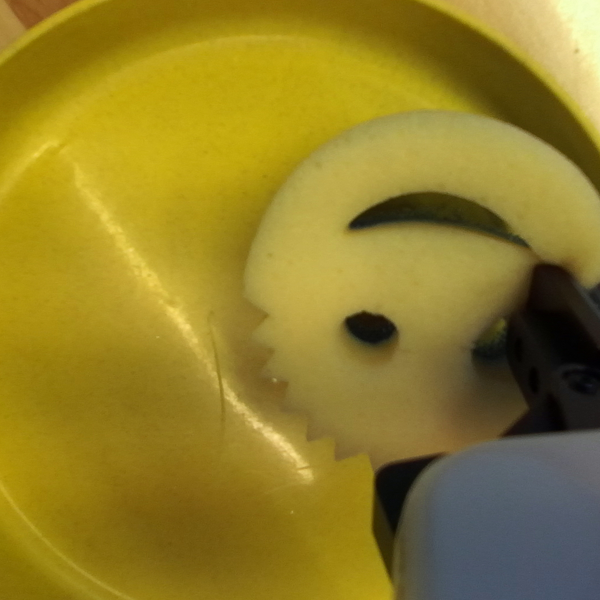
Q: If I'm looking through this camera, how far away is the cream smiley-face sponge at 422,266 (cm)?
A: 14.9 centimetres
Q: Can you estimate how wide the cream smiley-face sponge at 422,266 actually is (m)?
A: 0.067 metres
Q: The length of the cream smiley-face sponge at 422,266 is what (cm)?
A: 10.0 centimetres
